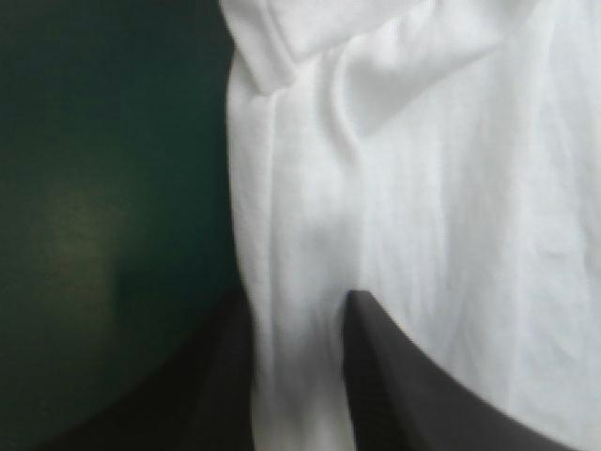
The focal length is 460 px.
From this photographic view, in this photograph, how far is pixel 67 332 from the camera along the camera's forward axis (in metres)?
0.121

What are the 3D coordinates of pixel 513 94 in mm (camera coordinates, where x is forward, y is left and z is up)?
(120, -55, 28)

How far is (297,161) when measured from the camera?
11.0cm

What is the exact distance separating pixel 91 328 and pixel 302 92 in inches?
3.18

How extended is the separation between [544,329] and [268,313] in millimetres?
74

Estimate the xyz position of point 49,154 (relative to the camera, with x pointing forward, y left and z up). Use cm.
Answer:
(11.4, 6.0, 1.2)

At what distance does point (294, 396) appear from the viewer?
117 mm

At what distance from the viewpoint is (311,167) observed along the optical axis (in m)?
0.111

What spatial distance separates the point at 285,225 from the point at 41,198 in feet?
0.199

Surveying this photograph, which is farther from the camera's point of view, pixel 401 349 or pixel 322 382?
pixel 322 382

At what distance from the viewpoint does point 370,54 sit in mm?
110

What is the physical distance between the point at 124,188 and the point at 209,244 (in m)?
0.025

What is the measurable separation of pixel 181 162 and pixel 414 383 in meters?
0.072

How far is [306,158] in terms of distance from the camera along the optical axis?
4.35 inches

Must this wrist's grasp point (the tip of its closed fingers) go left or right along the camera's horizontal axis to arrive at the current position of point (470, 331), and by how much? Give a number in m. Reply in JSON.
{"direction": "right", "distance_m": 0.043}

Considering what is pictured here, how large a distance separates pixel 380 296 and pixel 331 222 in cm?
2.4

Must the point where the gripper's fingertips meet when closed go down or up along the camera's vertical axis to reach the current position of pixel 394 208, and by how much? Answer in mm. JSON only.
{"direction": "up", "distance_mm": 30}

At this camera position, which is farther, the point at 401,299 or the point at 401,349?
the point at 401,299

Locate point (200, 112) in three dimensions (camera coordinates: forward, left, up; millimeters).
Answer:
(112, 23, 22)

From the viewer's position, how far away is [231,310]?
10.3 centimetres

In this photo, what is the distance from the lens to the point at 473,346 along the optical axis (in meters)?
0.122

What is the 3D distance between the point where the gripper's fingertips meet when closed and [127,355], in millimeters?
47

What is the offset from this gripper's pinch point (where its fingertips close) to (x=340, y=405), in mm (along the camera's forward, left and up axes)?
(0, -10, -21)

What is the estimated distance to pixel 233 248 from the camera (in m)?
0.117
